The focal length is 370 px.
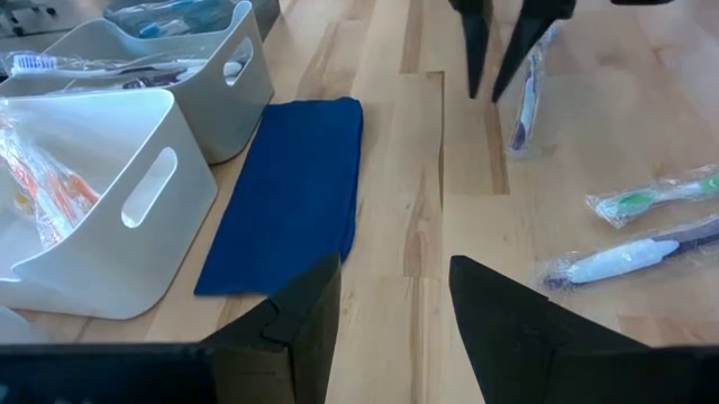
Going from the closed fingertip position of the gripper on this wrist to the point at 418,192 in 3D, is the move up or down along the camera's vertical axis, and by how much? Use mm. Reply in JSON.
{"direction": "up", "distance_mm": 28}

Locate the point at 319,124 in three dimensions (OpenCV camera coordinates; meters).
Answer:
(-0.037, -0.071, 0.317)

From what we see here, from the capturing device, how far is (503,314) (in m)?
0.074

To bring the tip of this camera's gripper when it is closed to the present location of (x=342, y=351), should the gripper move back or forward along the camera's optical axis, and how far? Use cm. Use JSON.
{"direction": "forward", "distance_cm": 8.4}

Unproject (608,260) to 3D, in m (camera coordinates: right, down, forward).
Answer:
(0.131, 0.030, 0.193)

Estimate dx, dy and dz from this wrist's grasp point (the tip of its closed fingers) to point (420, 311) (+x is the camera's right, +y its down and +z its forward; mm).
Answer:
(22, 39, 90)

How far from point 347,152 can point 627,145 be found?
0.652ft

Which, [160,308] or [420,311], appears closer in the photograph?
[420,311]

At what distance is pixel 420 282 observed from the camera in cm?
21.1

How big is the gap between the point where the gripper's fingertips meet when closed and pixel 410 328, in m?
0.099

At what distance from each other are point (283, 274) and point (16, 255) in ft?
0.740

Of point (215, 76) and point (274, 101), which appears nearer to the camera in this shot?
point (215, 76)

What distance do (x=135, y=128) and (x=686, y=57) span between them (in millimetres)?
441

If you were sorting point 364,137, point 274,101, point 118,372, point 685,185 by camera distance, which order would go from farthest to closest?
point 274,101
point 364,137
point 685,185
point 118,372

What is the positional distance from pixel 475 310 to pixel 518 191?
0.571ft

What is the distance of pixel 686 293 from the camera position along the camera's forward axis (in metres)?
0.182

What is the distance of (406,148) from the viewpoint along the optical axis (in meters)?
0.285

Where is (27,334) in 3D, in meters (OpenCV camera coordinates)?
(-0.208, 0.081, 0.224)

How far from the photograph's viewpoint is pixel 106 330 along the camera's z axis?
226 mm

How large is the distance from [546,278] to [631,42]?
0.867ft

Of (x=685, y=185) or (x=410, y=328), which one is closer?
(x=410, y=328)

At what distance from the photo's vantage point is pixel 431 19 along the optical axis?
0.415m

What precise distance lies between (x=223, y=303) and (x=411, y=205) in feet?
0.446

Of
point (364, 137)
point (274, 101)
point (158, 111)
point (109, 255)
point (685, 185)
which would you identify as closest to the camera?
point (109, 255)

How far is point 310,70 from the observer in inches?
15.26

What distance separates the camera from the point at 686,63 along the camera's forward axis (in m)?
0.291

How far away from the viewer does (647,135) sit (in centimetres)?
25.2
